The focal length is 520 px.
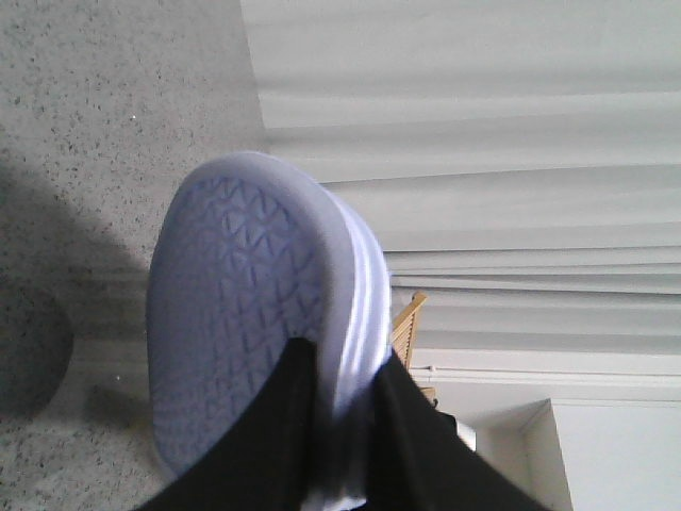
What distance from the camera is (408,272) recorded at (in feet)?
3.646

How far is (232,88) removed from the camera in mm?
578

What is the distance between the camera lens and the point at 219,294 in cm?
16.4

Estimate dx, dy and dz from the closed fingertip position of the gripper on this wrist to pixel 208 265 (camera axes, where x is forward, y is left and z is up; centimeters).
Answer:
(5.2, 4.2, 2.3)

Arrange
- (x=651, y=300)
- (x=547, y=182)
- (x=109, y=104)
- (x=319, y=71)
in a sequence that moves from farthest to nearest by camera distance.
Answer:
(x=651, y=300)
(x=547, y=182)
(x=319, y=71)
(x=109, y=104)

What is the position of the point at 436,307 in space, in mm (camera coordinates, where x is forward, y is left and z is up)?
(1216, -222, -169)

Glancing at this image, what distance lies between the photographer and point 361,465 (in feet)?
0.310

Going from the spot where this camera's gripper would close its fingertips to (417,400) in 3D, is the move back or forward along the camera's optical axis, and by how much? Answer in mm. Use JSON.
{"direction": "back", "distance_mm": 27}

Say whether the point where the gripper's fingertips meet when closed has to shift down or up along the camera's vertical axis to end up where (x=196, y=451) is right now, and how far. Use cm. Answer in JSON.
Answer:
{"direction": "down", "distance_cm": 4.0}

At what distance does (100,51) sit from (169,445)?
216 millimetres

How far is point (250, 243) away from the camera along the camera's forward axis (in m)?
0.149

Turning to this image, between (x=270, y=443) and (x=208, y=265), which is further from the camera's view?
(x=208, y=265)

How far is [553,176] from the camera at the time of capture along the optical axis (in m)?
0.836

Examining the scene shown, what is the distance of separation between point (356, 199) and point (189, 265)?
0.743 metres

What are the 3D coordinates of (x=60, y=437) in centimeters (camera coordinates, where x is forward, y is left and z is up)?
(26.2, 13.9, -10.0)

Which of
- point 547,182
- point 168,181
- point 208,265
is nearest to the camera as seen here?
point 208,265

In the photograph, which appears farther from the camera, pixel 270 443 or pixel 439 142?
pixel 439 142

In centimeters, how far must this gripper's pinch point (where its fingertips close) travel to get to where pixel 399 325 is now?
93.7

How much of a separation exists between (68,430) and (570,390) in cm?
149.4

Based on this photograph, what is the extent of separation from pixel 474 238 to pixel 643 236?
11.46 inches

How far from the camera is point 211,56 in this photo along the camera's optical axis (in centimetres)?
49.5

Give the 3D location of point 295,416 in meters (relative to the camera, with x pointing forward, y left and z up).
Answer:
(0.083, 0.007, -0.029)

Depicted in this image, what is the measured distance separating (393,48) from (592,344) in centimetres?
97.3

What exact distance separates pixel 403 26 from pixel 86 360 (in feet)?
1.734

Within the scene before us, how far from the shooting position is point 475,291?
1156 millimetres

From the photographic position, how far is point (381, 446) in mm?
89

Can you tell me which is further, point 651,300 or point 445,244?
point 651,300
